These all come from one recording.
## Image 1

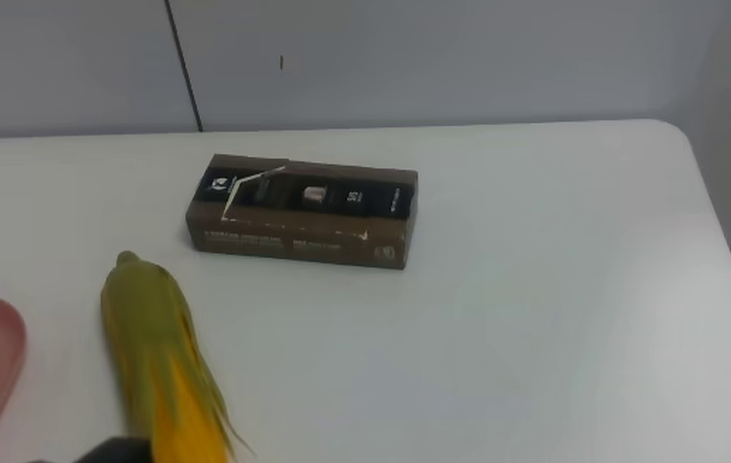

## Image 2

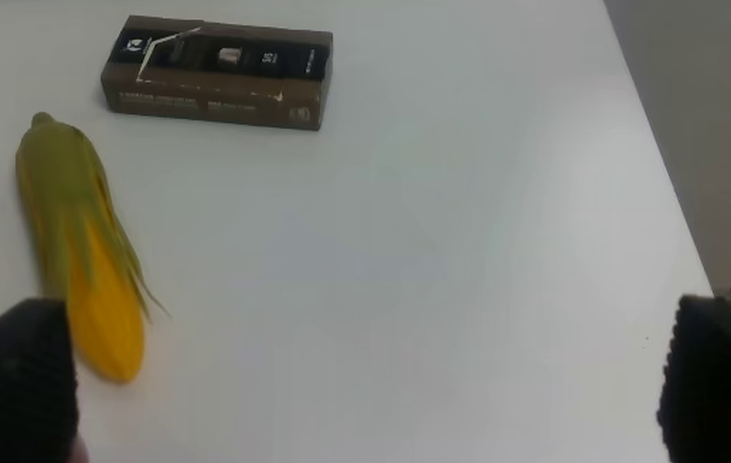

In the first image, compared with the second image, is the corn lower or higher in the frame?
lower
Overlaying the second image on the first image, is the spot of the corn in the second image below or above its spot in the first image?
above
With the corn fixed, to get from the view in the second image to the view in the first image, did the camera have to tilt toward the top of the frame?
yes
